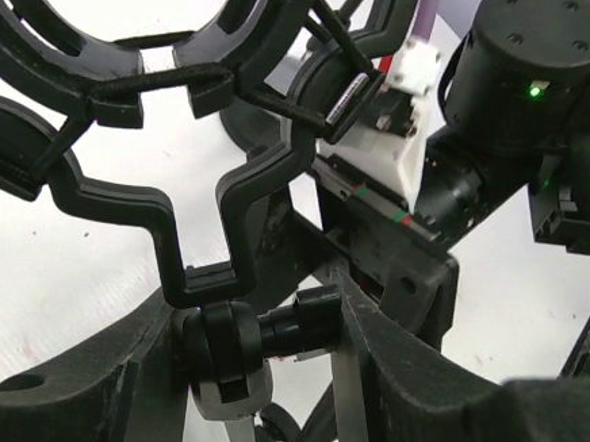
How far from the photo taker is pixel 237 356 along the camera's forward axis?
11.9 cm

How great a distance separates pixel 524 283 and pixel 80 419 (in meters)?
0.644

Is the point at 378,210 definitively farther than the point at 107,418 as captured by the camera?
Yes

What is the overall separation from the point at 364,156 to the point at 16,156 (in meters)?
0.166

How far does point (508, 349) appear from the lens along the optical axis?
1.885 feet

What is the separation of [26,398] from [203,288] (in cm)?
5.1

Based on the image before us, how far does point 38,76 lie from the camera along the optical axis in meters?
0.077

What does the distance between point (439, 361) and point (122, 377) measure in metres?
0.049

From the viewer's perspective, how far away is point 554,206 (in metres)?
0.284

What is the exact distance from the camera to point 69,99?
79 millimetres

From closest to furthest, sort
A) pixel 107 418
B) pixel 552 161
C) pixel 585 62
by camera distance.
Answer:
pixel 107 418, pixel 585 62, pixel 552 161

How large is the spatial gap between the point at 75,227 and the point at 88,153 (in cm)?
7.1

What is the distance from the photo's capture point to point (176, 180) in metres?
0.478

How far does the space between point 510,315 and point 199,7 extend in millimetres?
490

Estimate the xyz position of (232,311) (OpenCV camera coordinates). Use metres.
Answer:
(-0.014, 0.020, 0.118)

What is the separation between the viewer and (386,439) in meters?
0.066

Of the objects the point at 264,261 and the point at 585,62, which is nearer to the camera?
the point at 585,62

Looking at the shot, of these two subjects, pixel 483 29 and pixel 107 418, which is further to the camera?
pixel 483 29

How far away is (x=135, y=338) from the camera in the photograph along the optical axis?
9.5cm

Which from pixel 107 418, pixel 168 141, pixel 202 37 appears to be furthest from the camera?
pixel 168 141

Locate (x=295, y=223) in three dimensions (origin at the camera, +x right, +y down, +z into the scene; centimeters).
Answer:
(0.0, 0.1, 29.5)

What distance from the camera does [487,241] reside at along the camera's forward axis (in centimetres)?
63.3

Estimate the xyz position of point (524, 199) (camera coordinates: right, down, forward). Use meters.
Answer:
(0.302, -0.029, 0.700)
